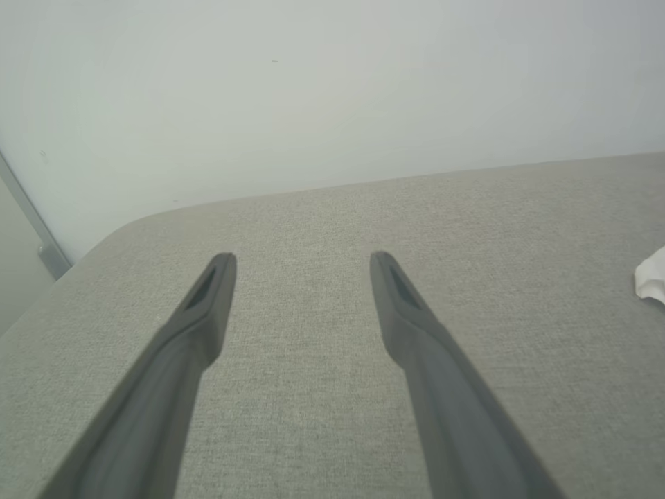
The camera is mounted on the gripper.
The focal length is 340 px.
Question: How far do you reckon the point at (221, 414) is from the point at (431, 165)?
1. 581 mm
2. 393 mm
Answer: 1. 581 mm

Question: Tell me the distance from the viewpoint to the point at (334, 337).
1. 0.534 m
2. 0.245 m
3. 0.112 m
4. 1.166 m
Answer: 2. 0.245 m

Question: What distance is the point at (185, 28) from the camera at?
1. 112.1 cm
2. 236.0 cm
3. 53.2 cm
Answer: 3. 53.2 cm

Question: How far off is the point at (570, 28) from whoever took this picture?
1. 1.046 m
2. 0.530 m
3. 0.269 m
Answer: 2. 0.530 m

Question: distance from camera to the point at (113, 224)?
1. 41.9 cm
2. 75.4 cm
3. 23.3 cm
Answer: 2. 75.4 cm

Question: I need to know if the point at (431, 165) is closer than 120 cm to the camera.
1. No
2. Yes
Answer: 2. Yes

